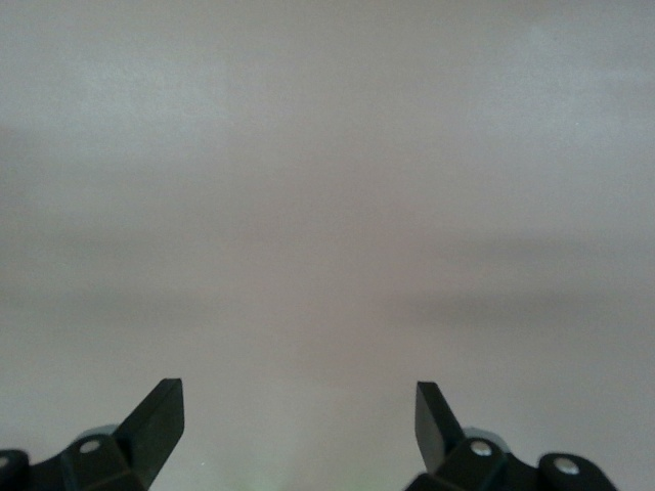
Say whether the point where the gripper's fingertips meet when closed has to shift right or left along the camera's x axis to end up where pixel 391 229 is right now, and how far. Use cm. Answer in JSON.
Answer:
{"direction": "right", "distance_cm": 8.8}

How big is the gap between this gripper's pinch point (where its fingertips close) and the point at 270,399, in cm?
42.7

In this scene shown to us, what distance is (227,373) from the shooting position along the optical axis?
1.798 ft

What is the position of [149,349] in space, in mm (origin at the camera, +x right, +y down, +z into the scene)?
(-249, 142, 545)

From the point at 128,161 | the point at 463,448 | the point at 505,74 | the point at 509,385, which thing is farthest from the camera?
the point at 509,385

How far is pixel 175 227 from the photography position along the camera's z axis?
509 millimetres

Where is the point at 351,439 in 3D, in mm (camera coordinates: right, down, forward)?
(31, 275, 564)

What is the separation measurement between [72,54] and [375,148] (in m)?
0.38

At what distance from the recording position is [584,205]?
48.6 cm

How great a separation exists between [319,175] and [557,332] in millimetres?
374

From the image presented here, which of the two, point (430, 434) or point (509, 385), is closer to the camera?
point (430, 434)

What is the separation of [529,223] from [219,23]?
0.44 meters

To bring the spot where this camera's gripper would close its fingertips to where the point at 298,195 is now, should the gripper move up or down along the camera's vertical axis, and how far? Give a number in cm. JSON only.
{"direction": "up", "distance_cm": 12.4}

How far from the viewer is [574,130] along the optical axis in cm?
46.8

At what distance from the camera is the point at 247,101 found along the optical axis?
475mm

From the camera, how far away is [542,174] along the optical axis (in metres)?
0.48

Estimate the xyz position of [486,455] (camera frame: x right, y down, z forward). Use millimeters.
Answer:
(40, 54, 101)

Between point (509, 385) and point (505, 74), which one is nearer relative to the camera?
point (505, 74)

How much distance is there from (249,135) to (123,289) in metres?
0.27

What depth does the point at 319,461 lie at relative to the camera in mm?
574

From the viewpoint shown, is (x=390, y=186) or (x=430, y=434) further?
(x=390, y=186)

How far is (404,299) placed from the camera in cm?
51.6

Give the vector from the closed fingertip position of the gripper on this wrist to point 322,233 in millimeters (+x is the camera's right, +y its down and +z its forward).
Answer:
(2, -77, 340)

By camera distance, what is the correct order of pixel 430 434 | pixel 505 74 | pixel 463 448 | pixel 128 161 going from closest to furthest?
1. pixel 463 448
2. pixel 430 434
3. pixel 505 74
4. pixel 128 161

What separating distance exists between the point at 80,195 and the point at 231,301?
236mm

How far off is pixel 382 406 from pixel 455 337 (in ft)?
0.47

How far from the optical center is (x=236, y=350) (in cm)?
54.0
